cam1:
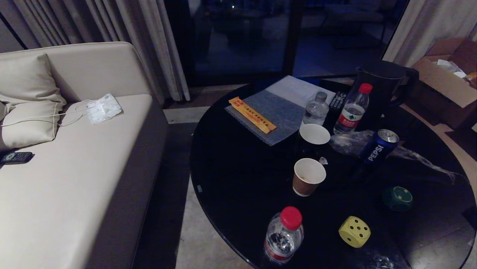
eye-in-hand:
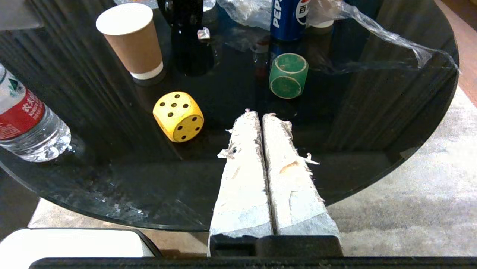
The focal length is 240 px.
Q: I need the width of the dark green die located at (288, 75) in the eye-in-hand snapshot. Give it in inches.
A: about 2.0 inches
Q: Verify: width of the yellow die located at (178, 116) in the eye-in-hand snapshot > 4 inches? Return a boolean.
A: false
